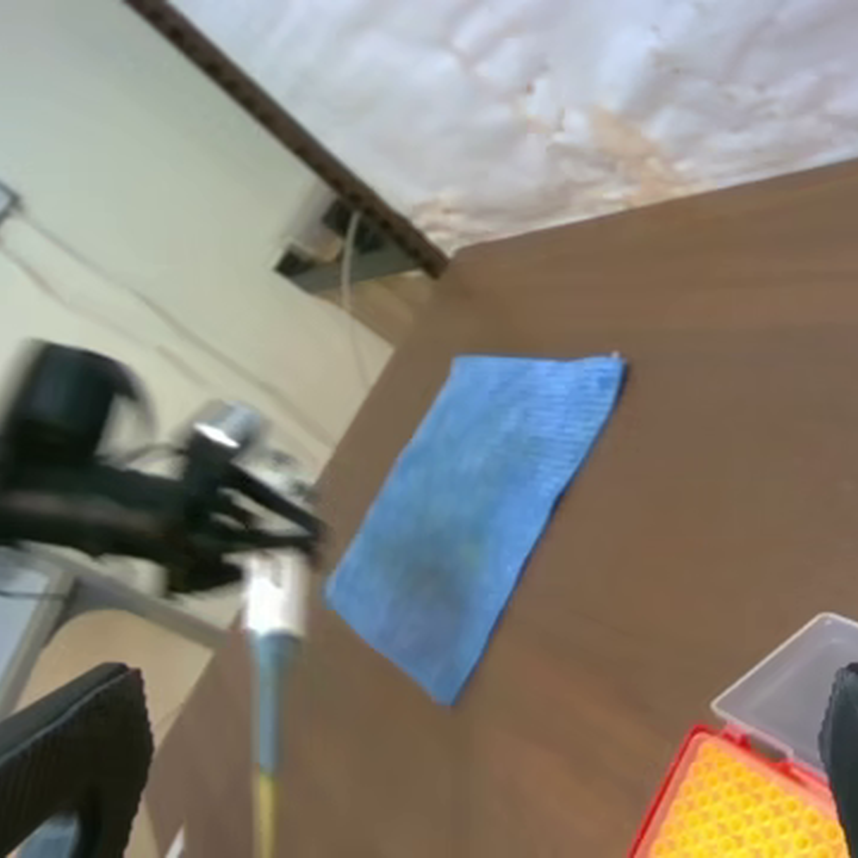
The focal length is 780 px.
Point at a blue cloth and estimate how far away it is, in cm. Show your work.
Pixel: (423, 582)
Opposite edges: (385, 654), (548, 360)
Span in the image = sqrt((548 - 385)^2 + (654 - 360)^2) = 336 px
Real span ≈ 30.6 cm
Distance from the camera = focal length * real span / span in the image = 780 * 30.6 / 336 = 71.0 cm
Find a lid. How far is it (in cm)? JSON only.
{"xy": [771, 704], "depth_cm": 35.5}
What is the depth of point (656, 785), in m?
0.421
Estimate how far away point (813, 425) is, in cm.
46.9
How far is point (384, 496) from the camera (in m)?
0.845
